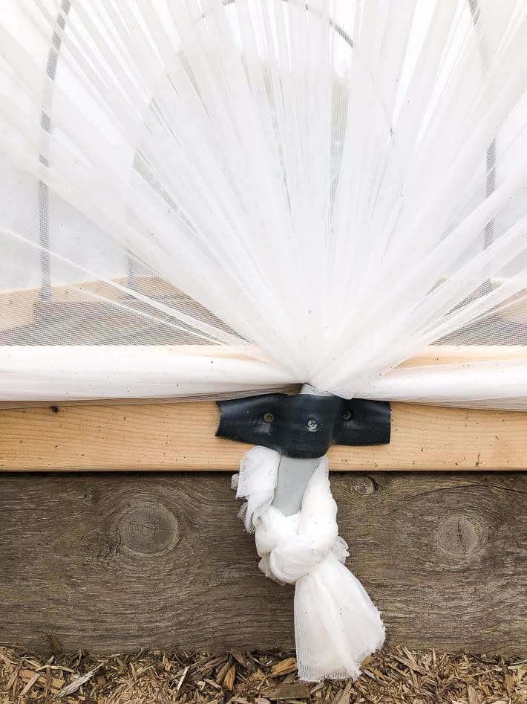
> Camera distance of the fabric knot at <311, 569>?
77.7cm.
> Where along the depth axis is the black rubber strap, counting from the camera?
77.9cm.
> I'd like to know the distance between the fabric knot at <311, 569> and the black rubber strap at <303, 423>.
11.3cm.
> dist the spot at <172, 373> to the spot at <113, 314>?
7.0cm.
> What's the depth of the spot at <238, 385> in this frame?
78.5cm.
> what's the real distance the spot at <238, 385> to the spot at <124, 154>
19.6cm.
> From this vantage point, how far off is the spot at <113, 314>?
79.4cm.
